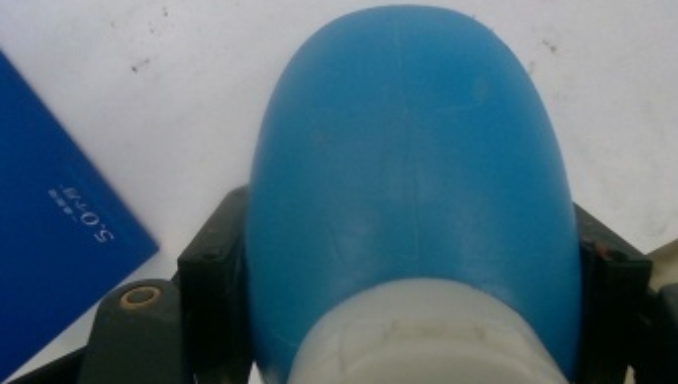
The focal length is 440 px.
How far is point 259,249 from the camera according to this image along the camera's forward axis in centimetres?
7.9

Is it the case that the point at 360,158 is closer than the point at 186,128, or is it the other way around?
the point at 360,158

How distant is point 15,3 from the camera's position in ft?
0.705

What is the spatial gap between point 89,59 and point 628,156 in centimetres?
28.2

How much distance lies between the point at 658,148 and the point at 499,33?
0.105 metres

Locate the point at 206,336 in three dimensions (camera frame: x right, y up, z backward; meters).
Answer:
(-0.024, -0.026, -0.079)

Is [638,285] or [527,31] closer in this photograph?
[638,285]

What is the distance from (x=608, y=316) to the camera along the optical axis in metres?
0.077

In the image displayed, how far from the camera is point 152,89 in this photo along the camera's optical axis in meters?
0.224

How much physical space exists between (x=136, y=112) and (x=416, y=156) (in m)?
0.196

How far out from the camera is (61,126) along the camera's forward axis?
22.8 cm

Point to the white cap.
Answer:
[426, 366]

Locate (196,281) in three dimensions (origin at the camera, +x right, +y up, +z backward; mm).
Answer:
(-25, -16, -77)

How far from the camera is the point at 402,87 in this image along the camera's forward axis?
0.081m

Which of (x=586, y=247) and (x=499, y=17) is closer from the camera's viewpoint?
(x=586, y=247)

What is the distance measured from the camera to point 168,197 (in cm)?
24.0

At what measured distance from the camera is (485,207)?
0.072 metres
